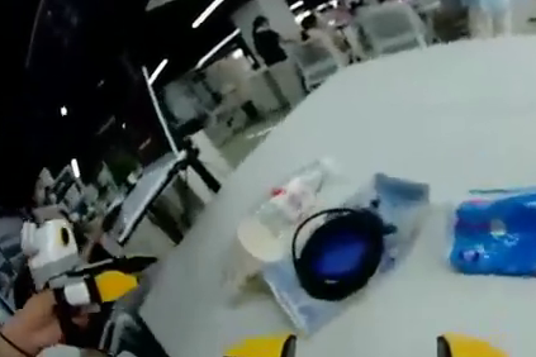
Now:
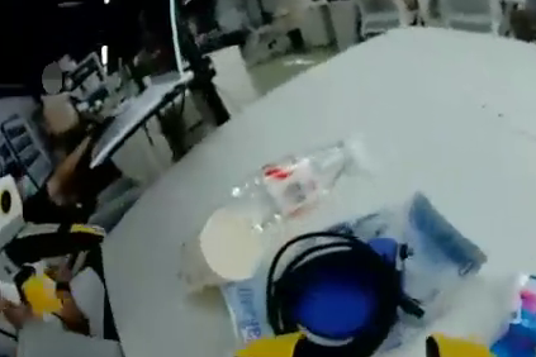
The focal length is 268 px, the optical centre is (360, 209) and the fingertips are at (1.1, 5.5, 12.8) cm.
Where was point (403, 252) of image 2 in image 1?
[374, 202]
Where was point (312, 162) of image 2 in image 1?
[301, 179]
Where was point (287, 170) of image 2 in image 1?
[286, 187]
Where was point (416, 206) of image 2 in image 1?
[377, 181]
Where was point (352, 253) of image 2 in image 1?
[343, 219]
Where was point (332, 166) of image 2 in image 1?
[315, 179]
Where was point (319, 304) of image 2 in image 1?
[331, 257]
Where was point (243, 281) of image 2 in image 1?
[276, 262]
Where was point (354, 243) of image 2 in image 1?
[342, 212]
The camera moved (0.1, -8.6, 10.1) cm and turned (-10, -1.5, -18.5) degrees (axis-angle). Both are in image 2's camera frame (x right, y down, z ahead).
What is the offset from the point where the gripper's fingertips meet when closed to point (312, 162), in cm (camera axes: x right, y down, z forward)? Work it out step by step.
Same point in image 1: (301, 179)
Lens distortion: small
Without the rotation = (301, 179) rotated by (10, 1.5, 18.5) degrees = (327, 114)
Disparity in y = 114 - 162 = -48 px
Pixels from centre = 114 - 209 = -95 px
Depth = (focal length · move down - pixels from centre · move ahead) / disparity = (268 · (-8.6) - (-95) · 10.1) / (-48) = (-2304.8 - (-959.5)) / (-48) = -1345.3 / (-48) = 28.0 cm
Right of the camera = (x - centre x) · depth / focal length = (312 - 360) · 28.0 / 268 = -5.0 cm
Down from the camera = (y - centre y) · depth / focal length = (162 - 209) · 28.0 / 268 = -4.9 cm
Offset = (right, down, depth) - fingertips = (-5.0, -4.9, 28.0) - (1.1, 5.5, 12.8) = (-6.1, -10.4, 15.2) cm
If I closed now, would that point be between the fingertips? no
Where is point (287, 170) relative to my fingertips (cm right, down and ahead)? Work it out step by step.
Same point in image 1: (286, 187)
Lens distortion: small
Without the rotation = (286, 187) rotated by (10, 1.5, 18.5) degrees = (310, 118)
Disparity in y = 118 - 170 = -52 px
Pixels from centre = 118 - 209 = -91 px
Depth = (focal length · move down - pixels from centre · move ahead) / disparity = (268 · (-8.6) - (-91) · 10.1) / (-52) = (-2304.8 - (-919.1)) / (-52) = -1385.7 / (-52) = 26.6 cm
Right of the camera ≈ -7.5 cm
Down from the camera ≈ -4.0 cm
Offset = (right, down, depth) - fingertips = (-7.5, -4.0, 26.6) - (1.1, 5.5, 12.8) = (-8.6, -9.5, 13.8) cm
If I closed now, would that point be between the fingertips? no
